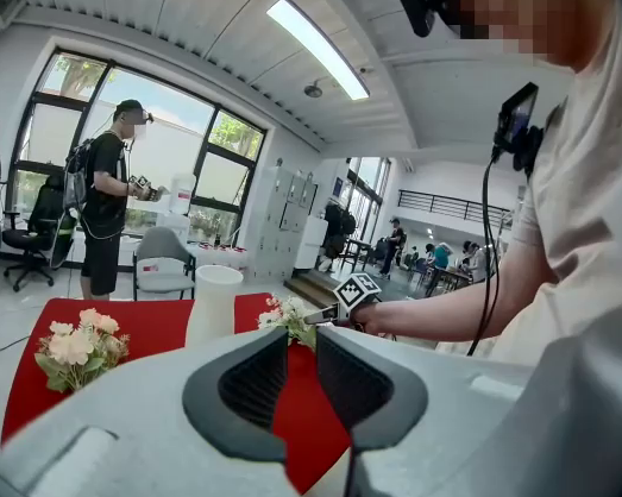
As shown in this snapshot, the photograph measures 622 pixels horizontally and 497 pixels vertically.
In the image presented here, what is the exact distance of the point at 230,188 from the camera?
109.99 inches

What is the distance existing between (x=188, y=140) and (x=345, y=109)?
235.7 centimetres

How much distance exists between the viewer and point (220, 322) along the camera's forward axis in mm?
273

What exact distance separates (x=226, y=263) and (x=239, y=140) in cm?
202.9

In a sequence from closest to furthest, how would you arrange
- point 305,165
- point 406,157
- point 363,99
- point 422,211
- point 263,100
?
point 363,99 < point 263,100 < point 406,157 < point 305,165 < point 422,211

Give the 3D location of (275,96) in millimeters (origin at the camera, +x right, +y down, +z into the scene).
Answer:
(-539, -2309, 2201)

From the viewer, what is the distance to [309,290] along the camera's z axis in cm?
299.6

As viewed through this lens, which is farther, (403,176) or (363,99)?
(403,176)

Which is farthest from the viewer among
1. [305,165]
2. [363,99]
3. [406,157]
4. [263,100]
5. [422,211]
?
[422,211]

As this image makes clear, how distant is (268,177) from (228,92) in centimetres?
142.0

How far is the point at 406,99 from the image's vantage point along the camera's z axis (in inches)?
61.62

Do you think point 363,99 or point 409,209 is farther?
point 409,209

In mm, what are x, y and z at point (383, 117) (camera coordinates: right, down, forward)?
(1057, -1887, 2131)

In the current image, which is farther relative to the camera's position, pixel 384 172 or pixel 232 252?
pixel 384 172

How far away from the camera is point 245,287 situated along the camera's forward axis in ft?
8.52

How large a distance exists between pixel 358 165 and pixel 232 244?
11.215 feet

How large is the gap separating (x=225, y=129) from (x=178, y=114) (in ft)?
2.44

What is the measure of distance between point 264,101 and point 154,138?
1708 millimetres

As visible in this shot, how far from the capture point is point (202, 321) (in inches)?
10.26

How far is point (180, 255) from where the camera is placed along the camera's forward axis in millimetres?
1419

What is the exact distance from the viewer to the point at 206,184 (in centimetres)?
248.4

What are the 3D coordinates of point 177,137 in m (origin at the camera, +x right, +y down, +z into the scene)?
(-1.894, -1.567, 1.937)

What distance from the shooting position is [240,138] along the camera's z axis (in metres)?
2.60
